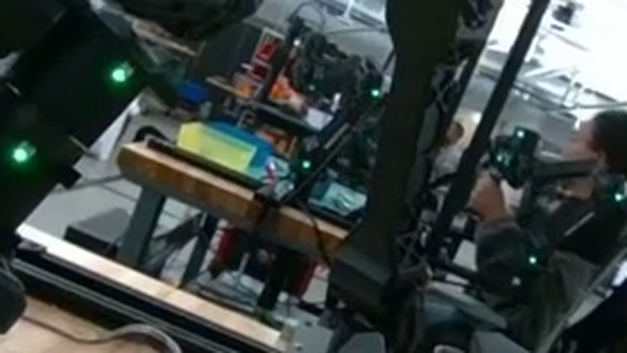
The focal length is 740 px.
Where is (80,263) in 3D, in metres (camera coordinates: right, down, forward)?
(-0.233, 0.089, 0.750)

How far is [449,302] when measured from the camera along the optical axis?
0.608 m

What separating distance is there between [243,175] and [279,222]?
225 millimetres

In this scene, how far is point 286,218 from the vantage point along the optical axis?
5.564 feet

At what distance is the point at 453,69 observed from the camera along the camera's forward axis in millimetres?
575

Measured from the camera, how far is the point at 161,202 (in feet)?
5.773

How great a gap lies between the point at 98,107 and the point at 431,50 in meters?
0.283

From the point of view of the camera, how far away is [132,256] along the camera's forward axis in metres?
1.768

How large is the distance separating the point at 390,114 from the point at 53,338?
0.330 m

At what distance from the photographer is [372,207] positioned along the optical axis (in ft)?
2.063

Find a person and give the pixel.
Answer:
(612, 213)

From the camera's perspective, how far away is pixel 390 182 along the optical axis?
2.019ft

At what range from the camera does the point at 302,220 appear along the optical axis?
1.692 meters

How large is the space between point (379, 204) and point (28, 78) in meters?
0.338

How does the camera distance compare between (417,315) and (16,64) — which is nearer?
(16,64)

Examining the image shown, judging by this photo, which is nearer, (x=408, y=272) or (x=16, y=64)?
(x=16, y=64)

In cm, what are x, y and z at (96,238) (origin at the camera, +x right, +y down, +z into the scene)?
(-60.7, 17.9, 210.4)
